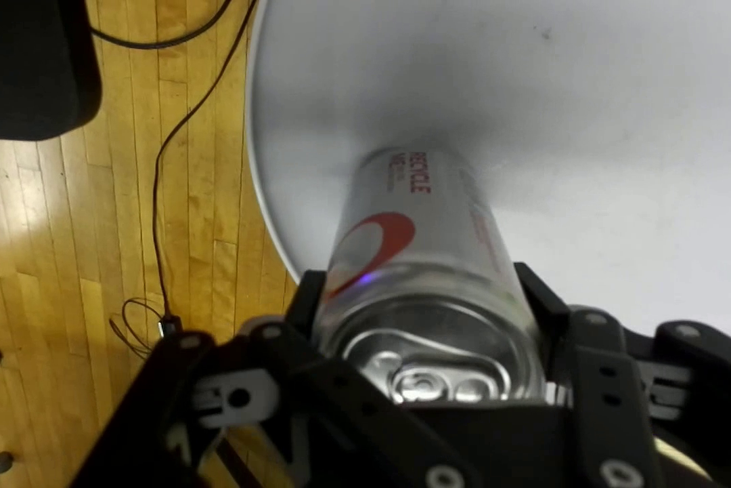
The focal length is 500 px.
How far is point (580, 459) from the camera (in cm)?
7.4
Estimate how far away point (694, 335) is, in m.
0.117
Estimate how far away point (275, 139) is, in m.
0.199
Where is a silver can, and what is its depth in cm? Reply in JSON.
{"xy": [425, 270], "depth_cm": 12.7}
